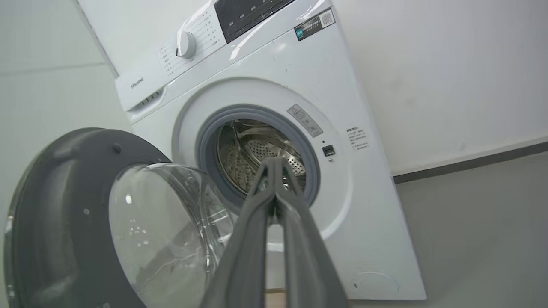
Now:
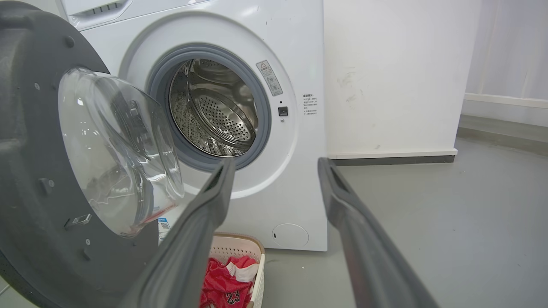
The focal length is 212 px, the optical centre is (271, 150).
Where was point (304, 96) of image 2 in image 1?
[348, 131]
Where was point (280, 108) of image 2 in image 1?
[324, 148]
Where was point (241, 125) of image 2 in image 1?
[293, 160]
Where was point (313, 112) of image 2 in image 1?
[363, 145]
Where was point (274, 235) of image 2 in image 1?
[354, 285]
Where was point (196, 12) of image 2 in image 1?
[220, 80]
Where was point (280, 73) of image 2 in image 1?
[315, 113]
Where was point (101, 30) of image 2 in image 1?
[150, 118]
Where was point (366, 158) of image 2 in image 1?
[451, 163]
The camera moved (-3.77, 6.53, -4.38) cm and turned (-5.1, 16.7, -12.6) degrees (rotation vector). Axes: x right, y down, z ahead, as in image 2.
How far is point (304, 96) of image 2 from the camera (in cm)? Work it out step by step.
Match in image 1: (348, 131)
Lens distortion: small
Corrected for the turn = (348, 131) rotated by (5.1, -16.7, 12.6) degrees = (288, 123)
Disparity in y = 123 - 96 = 27 px
Pixels from centre = 123 - 150 = -27 px
Depth = (focal length · move down - pixels from centre · move ahead) / disparity = (212 · 6.53 - (-27) · (-4.38)) / 27 = (1384.36 - 118.26) / 27 = 1266.1 / 27 = 46.9 cm
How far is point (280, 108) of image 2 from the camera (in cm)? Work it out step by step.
Match in image 1: (324, 148)
Lens distortion: small
Corrected for the turn = (324, 148) rotated by (5.1, -16.7, 12.6) degrees = (263, 134)
Disparity in y = 134 - 108 = 26 px
Pixels from centre = 134 - 150 = -16 px
Depth = (focal length · move down - pixels from centre · move ahead) / disparity = (212 · 6.53 - (-16) · (-4.38)) / 26 = (1384.36 - 70.08) / 26 = 1314.28 / 26 = 50.5 cm
